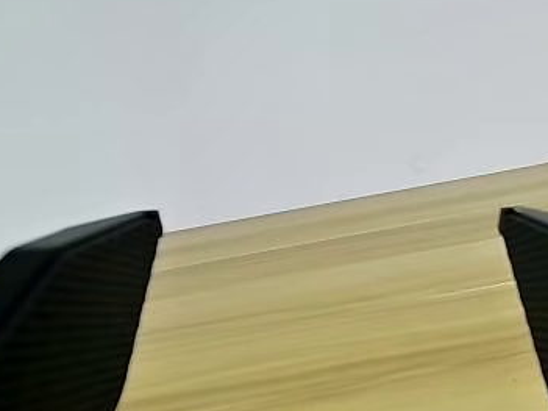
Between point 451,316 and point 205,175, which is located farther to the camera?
point 205,175

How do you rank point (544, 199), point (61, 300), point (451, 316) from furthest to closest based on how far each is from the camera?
1. point (544, 199)
2. point (451, 316)
3. point (61, 300)

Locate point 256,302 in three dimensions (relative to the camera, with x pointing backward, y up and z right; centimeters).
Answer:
(-44.2, -9.1, -1.6)

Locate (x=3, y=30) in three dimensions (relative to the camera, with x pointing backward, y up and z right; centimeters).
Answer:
(-63.6, 23.1, -35.6)

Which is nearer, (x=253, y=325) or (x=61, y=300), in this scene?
(x=61, y=300)

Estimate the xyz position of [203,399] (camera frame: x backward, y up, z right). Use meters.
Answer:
(-0.315, -0.128, -0.046)

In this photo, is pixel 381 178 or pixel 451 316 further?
pixel 381 178

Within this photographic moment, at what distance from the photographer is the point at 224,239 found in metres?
0.659

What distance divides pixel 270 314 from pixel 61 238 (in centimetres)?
35.1

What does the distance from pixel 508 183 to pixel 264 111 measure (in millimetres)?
361

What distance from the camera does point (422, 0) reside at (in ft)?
2.115

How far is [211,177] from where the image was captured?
696mm

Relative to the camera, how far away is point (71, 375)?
0.069m

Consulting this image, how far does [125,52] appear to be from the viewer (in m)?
0.650

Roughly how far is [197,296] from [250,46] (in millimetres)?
353

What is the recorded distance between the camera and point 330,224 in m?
0.638

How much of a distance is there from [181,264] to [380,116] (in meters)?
0.349

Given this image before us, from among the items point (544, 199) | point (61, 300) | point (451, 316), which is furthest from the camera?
point (544, 199)

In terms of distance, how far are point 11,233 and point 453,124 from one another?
26.20 inches

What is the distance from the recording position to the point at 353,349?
338 mm

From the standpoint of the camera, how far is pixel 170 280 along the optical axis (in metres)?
0.583

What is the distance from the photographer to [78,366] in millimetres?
71

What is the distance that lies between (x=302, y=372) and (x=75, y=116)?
513mm
